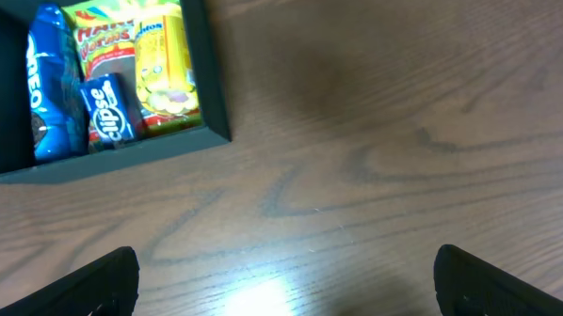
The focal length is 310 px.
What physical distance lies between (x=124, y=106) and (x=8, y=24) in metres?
0.166

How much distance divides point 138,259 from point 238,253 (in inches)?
4.20

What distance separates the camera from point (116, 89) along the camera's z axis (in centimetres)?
28.0

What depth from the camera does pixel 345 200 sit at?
0.309 meters

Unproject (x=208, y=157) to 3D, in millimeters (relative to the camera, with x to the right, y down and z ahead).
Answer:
(-78, -1, 326)

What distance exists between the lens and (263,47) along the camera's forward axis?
1.099 feet

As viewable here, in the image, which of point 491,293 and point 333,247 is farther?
point 333,247

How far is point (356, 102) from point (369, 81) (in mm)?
27

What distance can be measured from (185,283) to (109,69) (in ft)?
0.760

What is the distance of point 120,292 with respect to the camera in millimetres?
88

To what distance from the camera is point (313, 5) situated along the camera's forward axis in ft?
1.101

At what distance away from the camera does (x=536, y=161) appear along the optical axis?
0.297 metres

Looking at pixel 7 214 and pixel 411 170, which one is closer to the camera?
pixel 411 170

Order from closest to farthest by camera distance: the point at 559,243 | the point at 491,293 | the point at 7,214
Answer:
1. the point at 491,293
2. the point at 559,243
3. the point at 7,214

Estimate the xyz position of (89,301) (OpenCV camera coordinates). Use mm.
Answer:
(-48, 36, 75)

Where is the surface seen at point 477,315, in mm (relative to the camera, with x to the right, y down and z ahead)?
(48, 39, 74)

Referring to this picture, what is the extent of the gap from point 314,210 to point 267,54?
17.5cm

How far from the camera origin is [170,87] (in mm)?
256

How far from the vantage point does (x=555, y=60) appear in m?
0.307

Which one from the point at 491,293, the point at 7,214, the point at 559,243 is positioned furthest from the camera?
the point at 7,214

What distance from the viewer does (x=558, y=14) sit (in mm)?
311

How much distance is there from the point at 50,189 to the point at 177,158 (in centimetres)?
14.9

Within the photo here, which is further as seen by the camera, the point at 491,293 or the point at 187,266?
the point at 187,266
